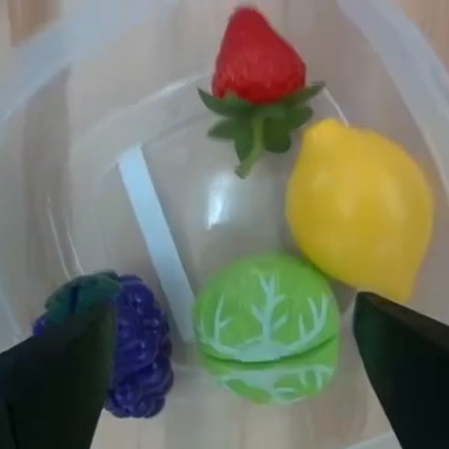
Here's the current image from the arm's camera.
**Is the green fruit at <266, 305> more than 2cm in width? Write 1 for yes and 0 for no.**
1

